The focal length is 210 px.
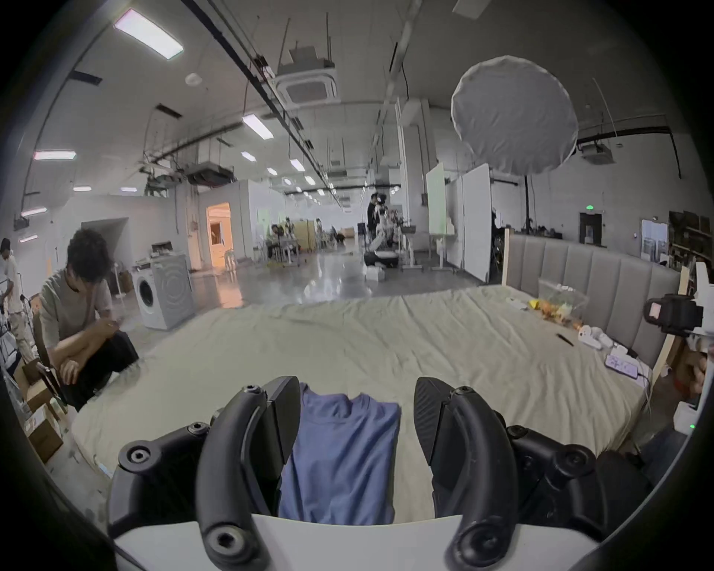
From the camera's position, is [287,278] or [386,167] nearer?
[287,278]

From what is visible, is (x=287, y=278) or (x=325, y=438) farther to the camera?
(x=287, y=278)

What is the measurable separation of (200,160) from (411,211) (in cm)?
726.4

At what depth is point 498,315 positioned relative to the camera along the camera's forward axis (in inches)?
31.43

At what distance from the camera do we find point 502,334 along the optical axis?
2.159 ft

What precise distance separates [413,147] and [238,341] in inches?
262.00

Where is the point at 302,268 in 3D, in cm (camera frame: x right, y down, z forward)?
(-130.3, -41.6, 490.7)

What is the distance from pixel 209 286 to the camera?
395.6 centimetres

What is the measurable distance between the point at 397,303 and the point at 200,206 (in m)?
8.179

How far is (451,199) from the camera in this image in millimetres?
3826

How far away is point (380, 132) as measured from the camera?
614.4 cm

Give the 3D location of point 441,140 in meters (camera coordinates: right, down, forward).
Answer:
(2.696, -4.714, 5.434)

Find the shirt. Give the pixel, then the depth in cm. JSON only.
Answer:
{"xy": [338, 455], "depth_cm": 30.9}

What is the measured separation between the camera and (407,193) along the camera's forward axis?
564.8 centimetres

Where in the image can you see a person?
[77, 307]

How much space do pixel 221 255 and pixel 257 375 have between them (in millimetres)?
7427

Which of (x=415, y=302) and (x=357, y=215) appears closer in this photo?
(x=415, y=302)

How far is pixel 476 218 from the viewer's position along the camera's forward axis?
289.8 cm

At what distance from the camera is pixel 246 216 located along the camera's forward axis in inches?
244.42
